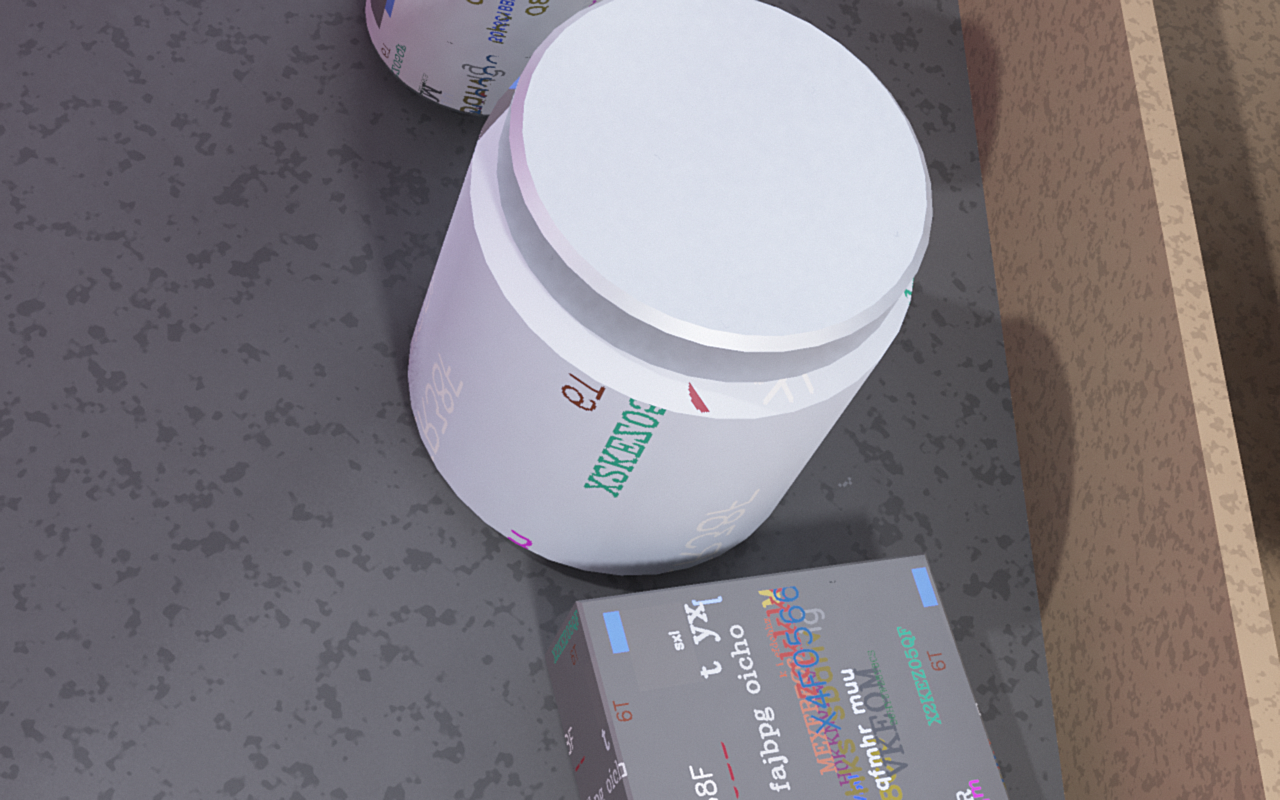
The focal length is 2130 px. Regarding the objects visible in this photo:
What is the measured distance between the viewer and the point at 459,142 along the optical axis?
0.492 meters

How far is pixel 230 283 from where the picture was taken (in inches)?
18.02

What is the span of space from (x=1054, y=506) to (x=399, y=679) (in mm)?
150

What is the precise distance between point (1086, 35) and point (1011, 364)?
0.078m

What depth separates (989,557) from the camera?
1.557 feet

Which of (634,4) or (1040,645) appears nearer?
(634,4)

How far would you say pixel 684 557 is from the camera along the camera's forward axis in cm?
44.0

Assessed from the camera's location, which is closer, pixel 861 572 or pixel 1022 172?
pixel 861 572

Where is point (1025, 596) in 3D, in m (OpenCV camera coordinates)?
(0.085, 0.044, 0.472)

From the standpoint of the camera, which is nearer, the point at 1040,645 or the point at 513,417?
the point at 513,417

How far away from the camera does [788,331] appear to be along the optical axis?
1.224 feet

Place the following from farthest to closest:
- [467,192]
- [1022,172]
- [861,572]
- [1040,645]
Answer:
[1022,172]
[1040,645]
[861,572]
[467,192]

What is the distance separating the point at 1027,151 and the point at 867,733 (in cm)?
16.1

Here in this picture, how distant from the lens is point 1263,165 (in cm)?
55.3

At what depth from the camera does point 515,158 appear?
378mm

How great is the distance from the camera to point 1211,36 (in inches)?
22.50

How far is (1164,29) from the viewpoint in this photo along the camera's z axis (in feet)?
1.864

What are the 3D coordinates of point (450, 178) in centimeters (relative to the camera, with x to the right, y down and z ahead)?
(-4.3, -5.1, 48.7)

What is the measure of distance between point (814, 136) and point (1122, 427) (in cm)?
9.8

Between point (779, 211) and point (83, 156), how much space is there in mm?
167

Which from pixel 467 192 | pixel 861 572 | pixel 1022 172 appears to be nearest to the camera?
pixel 467 192

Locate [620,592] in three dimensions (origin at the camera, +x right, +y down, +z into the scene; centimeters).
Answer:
(-0.4, 4.0, 44.6)

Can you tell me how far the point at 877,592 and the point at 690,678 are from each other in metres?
0.046
